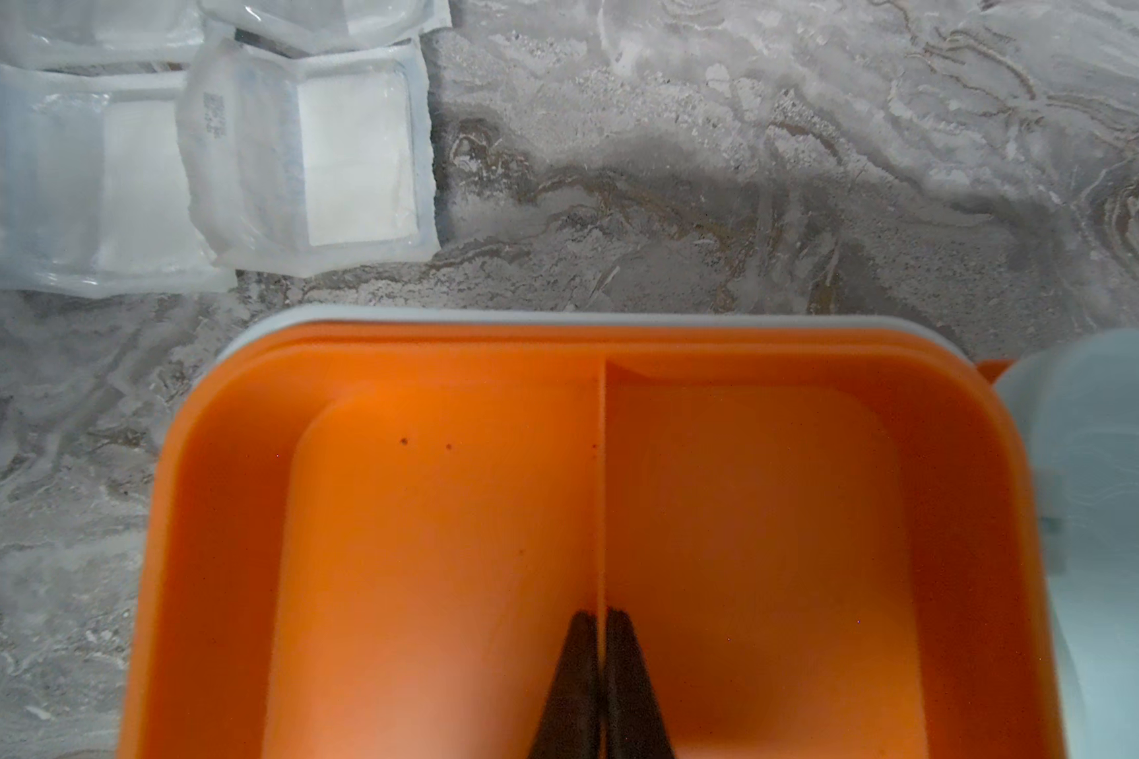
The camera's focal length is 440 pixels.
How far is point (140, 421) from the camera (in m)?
0.20
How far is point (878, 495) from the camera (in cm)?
11.5
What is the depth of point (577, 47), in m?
0.22
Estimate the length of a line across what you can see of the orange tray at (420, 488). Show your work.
True size ~ 17.5 cm
Edges: (146, 557), (1038, 557)
Size in pixels = 1038 - 146 = 892 px
